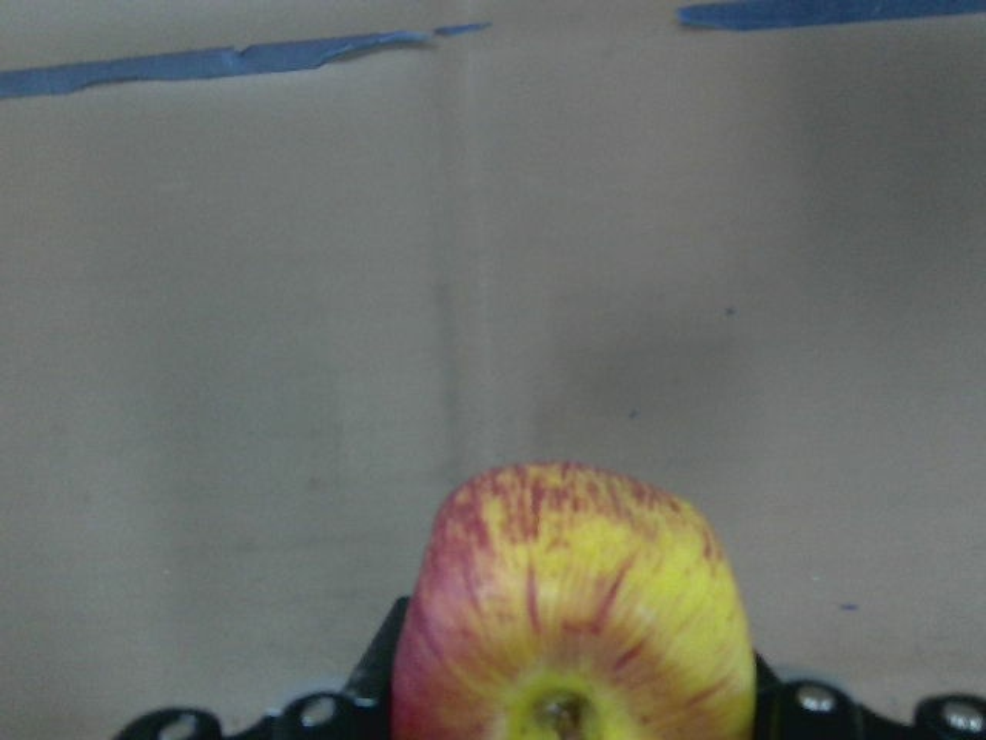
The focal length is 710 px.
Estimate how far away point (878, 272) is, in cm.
23.8
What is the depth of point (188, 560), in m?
0.248
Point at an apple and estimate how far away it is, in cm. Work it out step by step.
Position in the image: (576, 612)
Endpoints: (410, 601), (740, 601)
Span in the image = 740 − 410 = 330 px
True span ≈ 5.7 cm
Distance from the camera = focal length × true span / span in the image = 710 × 5.7 / 330 = 12.3 cm
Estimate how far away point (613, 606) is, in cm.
11.4
